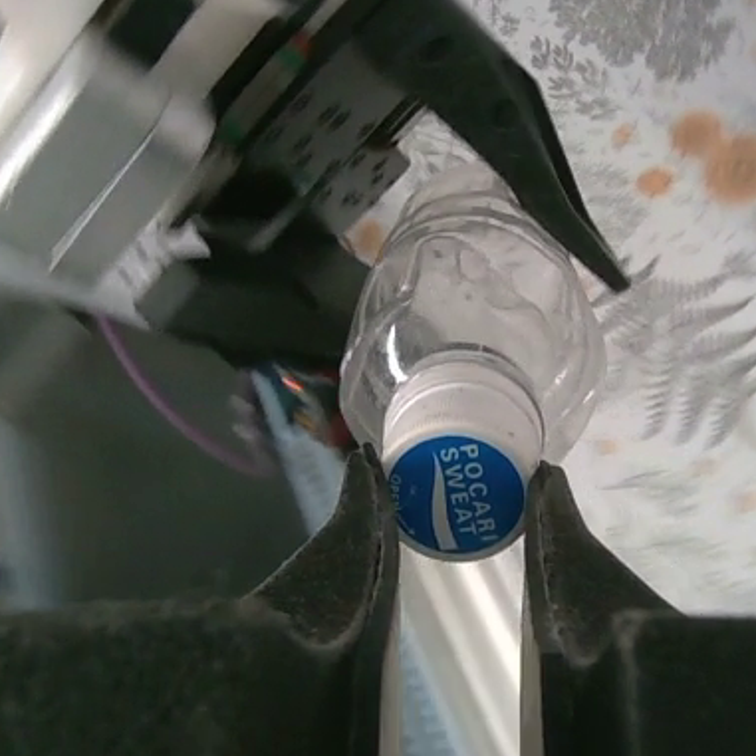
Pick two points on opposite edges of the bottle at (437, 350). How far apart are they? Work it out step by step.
Actual size ≈ 6.1 cm
Opposite edges: (358, 307), (580, 429)
Apparent size = √((580 − 358)² + (429 − 307)²) = 253 px
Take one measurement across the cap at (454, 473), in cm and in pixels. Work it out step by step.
Actual size ≈ 3.8 cm
Opposite edges: (434, 555), (481, 363)
Apparent size = √((481 − 434)² + (555 − 363)²) = 198 px
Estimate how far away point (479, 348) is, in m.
0.165
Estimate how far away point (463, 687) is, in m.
0.491
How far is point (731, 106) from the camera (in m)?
0.487
